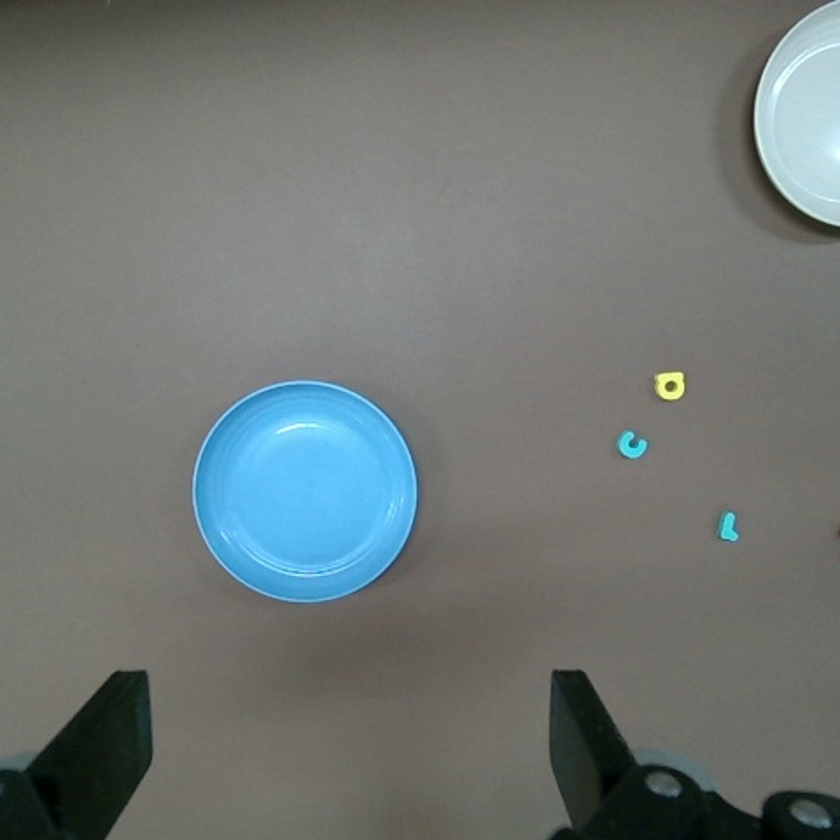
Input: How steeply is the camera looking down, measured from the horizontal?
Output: 85 deg
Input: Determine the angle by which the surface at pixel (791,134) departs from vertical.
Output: 87 deg
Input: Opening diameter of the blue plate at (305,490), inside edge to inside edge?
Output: 185 mm
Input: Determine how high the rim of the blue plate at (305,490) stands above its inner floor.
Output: 17 mm
